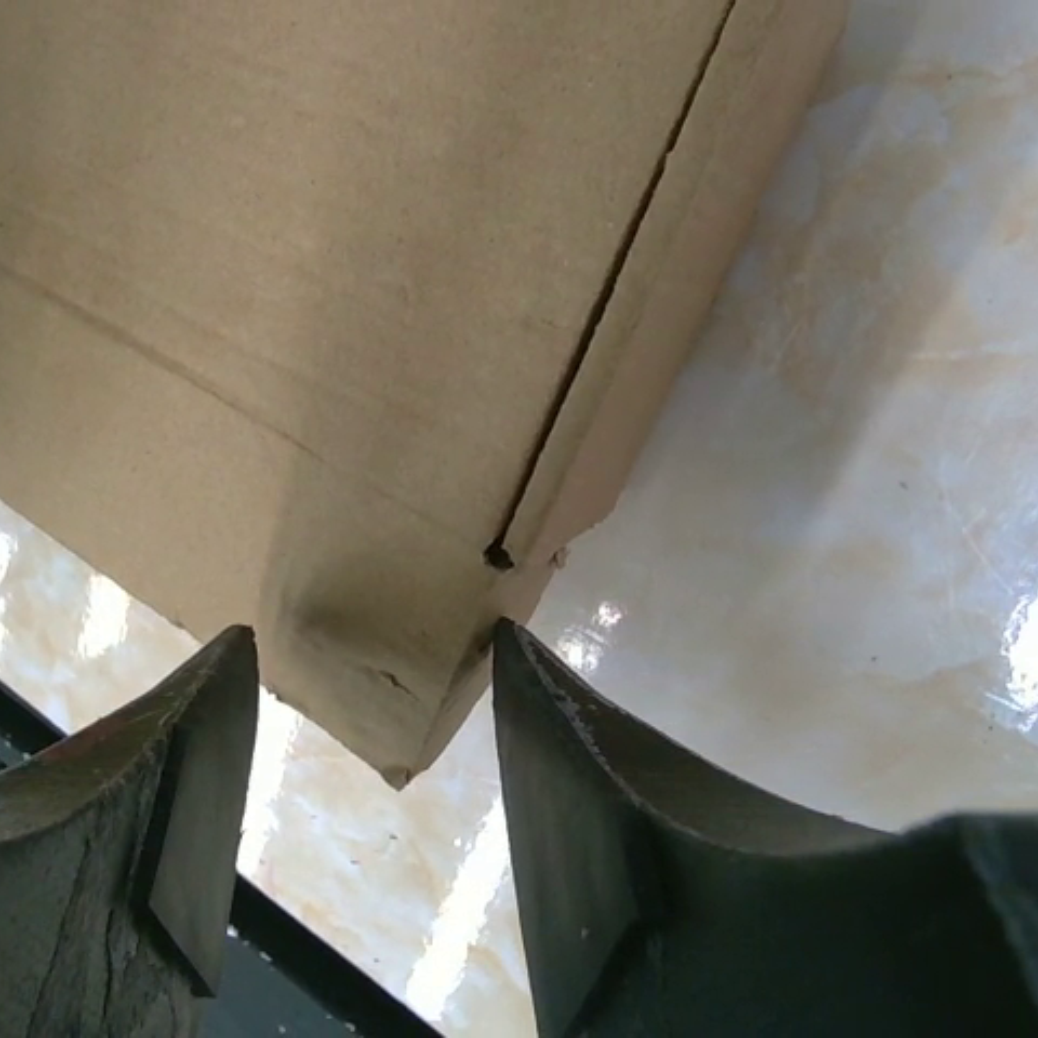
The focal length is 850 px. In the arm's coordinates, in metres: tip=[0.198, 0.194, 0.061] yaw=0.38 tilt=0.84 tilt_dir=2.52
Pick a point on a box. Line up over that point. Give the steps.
Box: at (303, 303)
Going straight down, the gripper lands at: (376, 641)
Error right in the image ≈ -0.012 m
Error up in the image ≈ 0.057 m
Image right, in the arm's axes = (cos(yaw), sin(yaw)) = (cos(0.38), sin(0.38)) = (0.929, 0.371)
Image up, in the arm's axes = (-sin(yaw), cos(yaw)) = (-0.371, 0.929)
Move = error right × image right + error up × image up = -0.012 × (0.929, 0.371) + 0.057 × (-0.371, 0.929) = (-0.032, 0.049) m
Goal = tip + move = (0.198, 0.194) + (-0.032, 0.049) = (0.166, 0.243) m
Length of the move = √((-0.032)² + 0.049²) = 0.059 m
Already lined up (within 0.02 m)? 0.059 ≥ 0.02, so no
